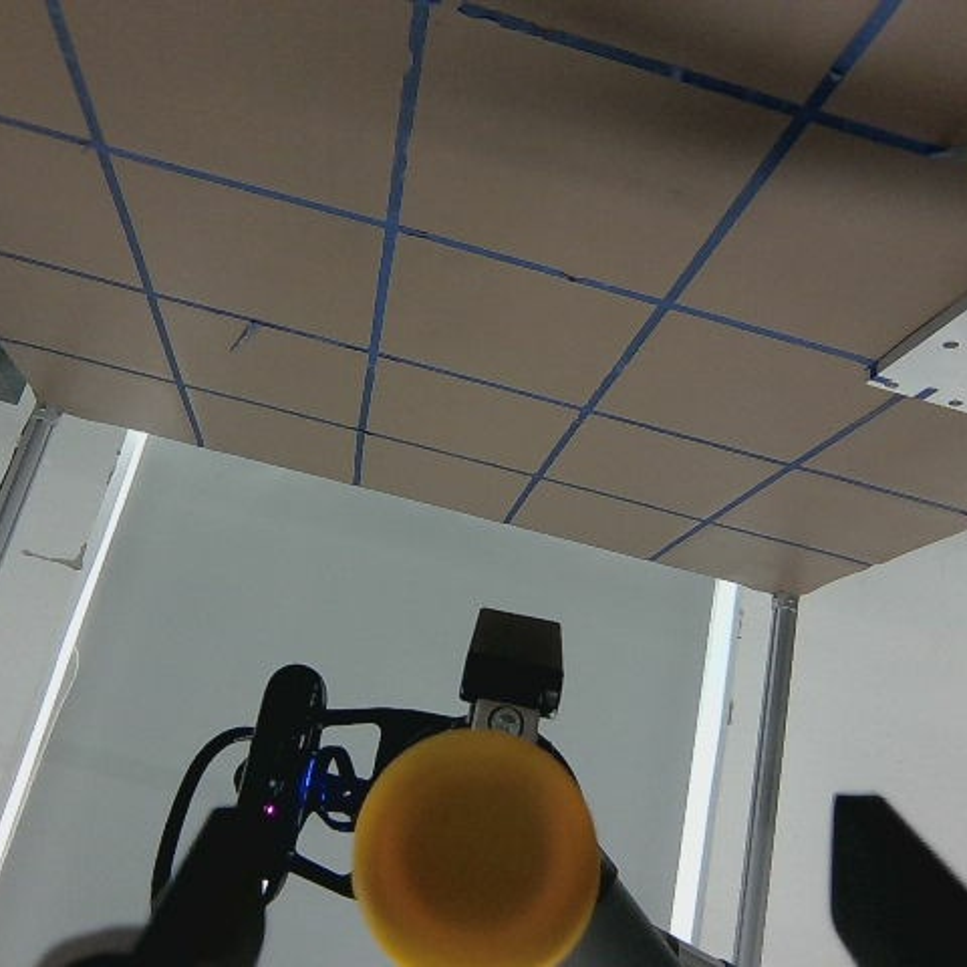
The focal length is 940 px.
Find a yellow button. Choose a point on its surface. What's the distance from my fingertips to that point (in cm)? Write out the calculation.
Where the fingertips would meet: at (540, 821), depth: about 16.0 cm
Yellow button: at (474, 831), depth: about 16.1 cm
Forward = object depth - fingertip depth = 16.1 - 16.0 = 0.1 cm
Right of the fingertips: about -1.1 cm
Down from the fingertips: about 0.2 cm
Straight-line distance = sqrt(forward^2 + right^2 + down^2) = sqrt(0.1^2 + (-1.1)^2 + 0.2^2) = 1.1 cm
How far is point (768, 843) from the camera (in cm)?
137.9
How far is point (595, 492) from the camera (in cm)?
124.5
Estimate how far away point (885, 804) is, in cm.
14.0
